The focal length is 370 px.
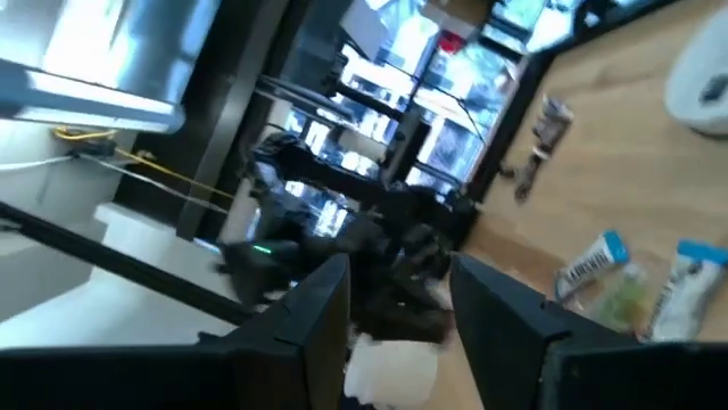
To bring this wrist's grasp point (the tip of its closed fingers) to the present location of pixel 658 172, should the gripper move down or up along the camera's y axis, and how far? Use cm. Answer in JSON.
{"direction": "up", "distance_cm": 4.9}

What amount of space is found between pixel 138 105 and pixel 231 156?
1126 millimetres

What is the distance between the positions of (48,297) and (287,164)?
3127 millimetres

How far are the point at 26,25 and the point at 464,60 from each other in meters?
3.070

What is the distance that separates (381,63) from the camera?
3.510m

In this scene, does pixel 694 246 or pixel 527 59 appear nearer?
pixel 694 246

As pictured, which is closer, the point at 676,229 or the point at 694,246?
the point at 694,246

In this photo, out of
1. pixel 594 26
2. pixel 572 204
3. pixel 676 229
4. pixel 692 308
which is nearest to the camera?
pixel 692 308

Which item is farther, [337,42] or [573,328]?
[337,42]

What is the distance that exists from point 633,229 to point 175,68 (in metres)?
3.202

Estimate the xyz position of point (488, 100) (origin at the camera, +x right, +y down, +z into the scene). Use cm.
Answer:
(111.4, -99.2, 350.8)

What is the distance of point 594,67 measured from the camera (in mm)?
539

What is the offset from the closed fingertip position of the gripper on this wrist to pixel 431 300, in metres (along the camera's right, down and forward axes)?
(0.047, 0.073, 0.244)

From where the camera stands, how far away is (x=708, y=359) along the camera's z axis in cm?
3.5

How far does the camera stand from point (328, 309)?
0.072 m

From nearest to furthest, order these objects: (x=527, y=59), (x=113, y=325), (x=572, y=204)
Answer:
(x=572, y=204)
(x=527, y=59)
(x=113, y=325)

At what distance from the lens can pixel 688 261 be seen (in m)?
0.265

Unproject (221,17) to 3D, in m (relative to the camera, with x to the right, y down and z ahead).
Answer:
(-1.222, -1.516, 2.961)

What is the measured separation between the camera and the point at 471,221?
735 mm

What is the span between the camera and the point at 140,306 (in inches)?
121.04

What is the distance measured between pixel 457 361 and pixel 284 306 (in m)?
0.549

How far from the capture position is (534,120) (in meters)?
0.665

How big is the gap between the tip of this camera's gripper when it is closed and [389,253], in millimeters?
284

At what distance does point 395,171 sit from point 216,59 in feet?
8.104

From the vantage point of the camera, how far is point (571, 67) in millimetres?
612

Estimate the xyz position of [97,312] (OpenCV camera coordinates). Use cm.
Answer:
(-214.5, 84.0, 284.3)

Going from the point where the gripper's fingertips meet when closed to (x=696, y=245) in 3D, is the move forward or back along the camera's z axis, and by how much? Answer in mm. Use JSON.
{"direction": "forward", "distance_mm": 158}
